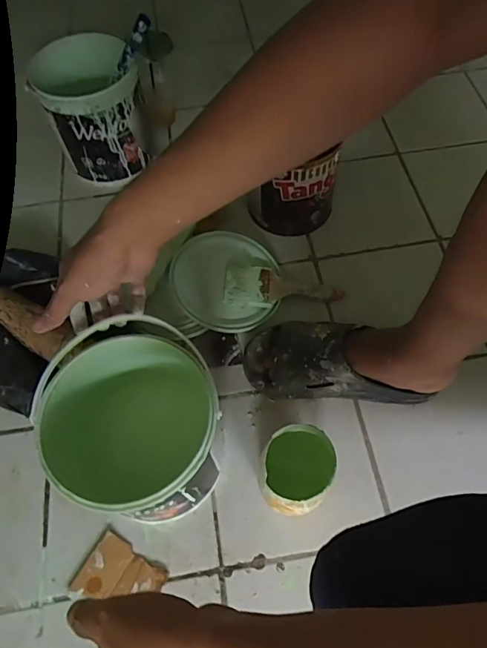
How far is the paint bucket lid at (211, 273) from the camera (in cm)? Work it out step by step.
Opposite edges: (169, 269), (278, 269)
Actual size parallel to the image plane: about 17.1 cm
Size in pixels = 278 - 169 = 109 px
Focal length: about 450 px
Distance from the camera = focal length * actual size / size in pixels = 450 * 17.1 / 109 = 70.6 cm
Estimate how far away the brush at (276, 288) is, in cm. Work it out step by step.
Opposite edges: (224, 282), (344, 295)
Actual size parallel to the image plane: about 18.8 cm
Size in pixels = sqrt((344 - 224)^2 + (295 - 282)^2) = 121 px
Distance from the camera = focal length * actual size / size in pixels = 450 * 18.8 / 121 = 69.9 cm
